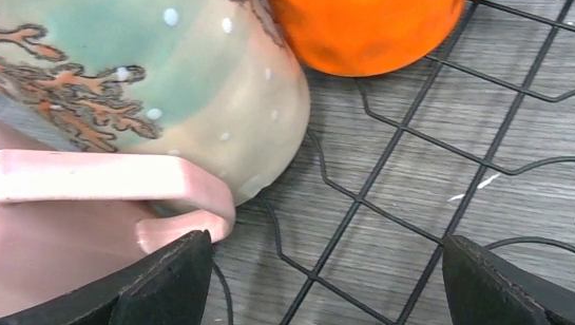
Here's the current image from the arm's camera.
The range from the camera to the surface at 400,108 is 21.8 centimeters.
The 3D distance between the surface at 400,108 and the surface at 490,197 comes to 6.1 centimeters.
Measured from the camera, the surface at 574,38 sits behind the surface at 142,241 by 4.8 centimeters.
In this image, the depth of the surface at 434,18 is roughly 17.7 centimeters.
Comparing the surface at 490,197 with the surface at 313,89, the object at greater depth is the surface at 313,89.
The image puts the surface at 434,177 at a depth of 19.8 centimeters.
